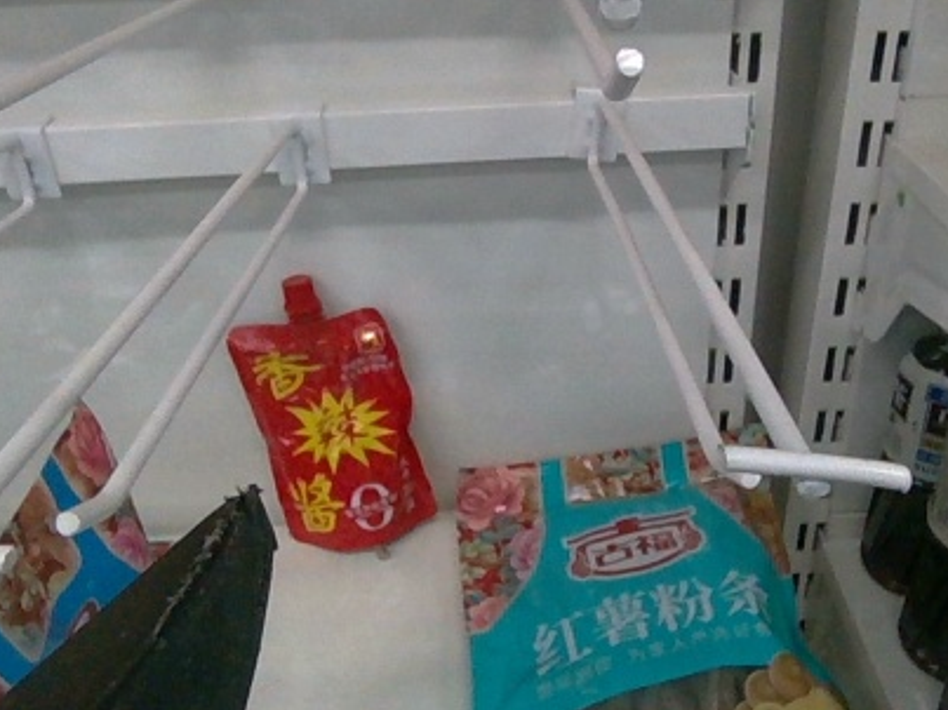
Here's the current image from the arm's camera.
Projected onto the approach axis, the distance from the fingertips to the teal noodle packet seen at column 678, row 650 comes to 23.6 cm.
To line the gripper up with the teal noodle packet seen at column 678, row 650, it needs to move 4.5 cm right.
Measured in the wrist cam image, the teal noodle packet seen at column 678, row 650's vertical distance from the end effector's aim line is 29.4 cm down.
